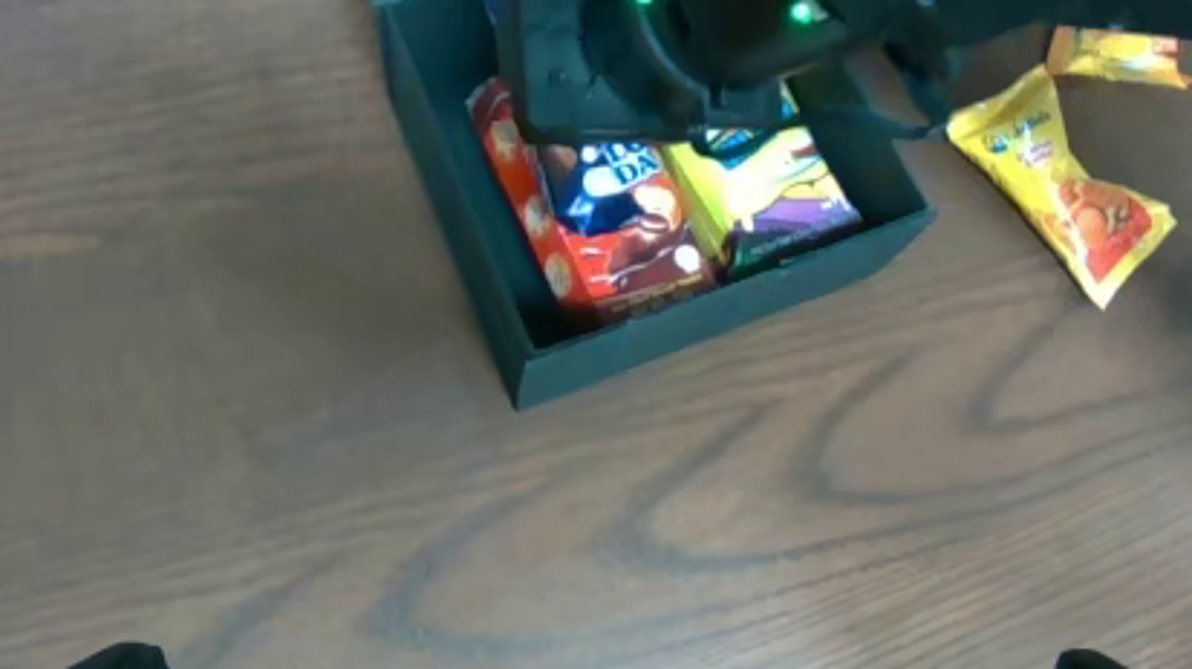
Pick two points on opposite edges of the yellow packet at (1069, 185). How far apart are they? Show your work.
Actual size ~ 11.7 cm
Edges: (994, 100), (1139, 264)
Size in the image = sqrt((1139 - 994)**2 + (264 - 100)**2) = 219 px
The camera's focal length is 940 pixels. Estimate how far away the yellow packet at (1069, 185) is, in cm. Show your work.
Depth = focal length * actual size / size in the image = 940 * 11.7 / 219 = 50.2 cm
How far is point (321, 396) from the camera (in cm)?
44.1
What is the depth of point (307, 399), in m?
0.44
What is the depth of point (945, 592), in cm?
44.9
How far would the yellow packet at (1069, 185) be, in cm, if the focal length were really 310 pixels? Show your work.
Depth = focal length * actual size / size in the image = 310 * 11.7 / 219 = 16.6 cm
